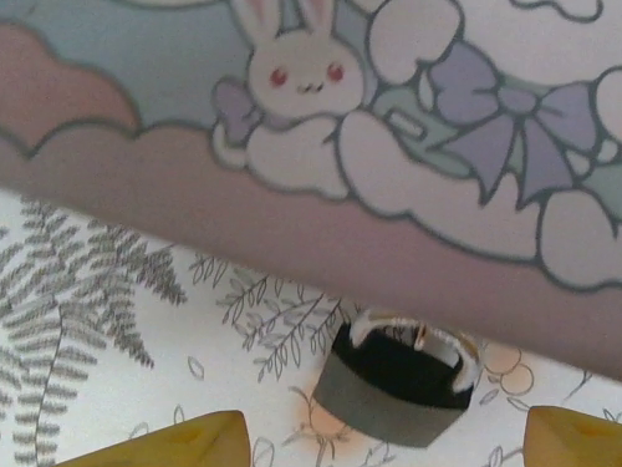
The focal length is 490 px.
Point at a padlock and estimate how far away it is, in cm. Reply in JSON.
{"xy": [387, 389], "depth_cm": 11.8}
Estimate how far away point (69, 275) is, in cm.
13.2
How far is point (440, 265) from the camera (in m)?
0.125
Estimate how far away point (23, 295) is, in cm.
13.3
